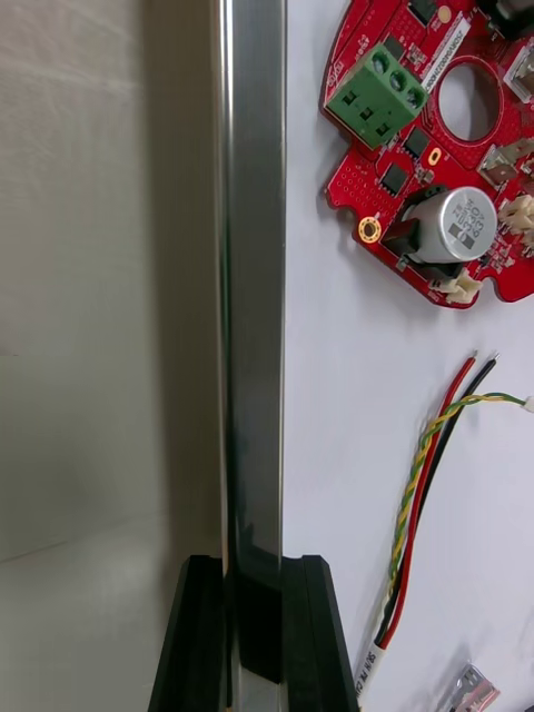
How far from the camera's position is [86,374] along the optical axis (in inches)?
3.59

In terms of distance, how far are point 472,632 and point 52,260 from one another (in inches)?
7.94

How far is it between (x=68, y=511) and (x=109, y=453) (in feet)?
0.050

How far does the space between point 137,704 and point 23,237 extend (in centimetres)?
11.8

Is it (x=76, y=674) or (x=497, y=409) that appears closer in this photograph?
(x=76, y=674)

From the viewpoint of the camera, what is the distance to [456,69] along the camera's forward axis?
119 millimetres

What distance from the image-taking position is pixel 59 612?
0.099 meters

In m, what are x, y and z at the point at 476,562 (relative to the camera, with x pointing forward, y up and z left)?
(0.166, -0.079, -0.084)

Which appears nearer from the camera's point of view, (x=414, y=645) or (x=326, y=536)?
(x=326, y=536)

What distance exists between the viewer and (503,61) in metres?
0.122

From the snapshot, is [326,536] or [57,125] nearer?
[57,125]

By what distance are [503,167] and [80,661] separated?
0.572ft

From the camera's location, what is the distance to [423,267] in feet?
0.408

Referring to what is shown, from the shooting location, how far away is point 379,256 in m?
0.119

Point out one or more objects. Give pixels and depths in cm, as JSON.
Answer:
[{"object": "circuit board", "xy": [452, 167], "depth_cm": 12.3}]

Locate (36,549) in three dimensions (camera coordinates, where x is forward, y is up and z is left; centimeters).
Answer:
(9.4, -4.2, 4.8)

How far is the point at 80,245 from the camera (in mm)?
86

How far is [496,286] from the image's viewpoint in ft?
0.451
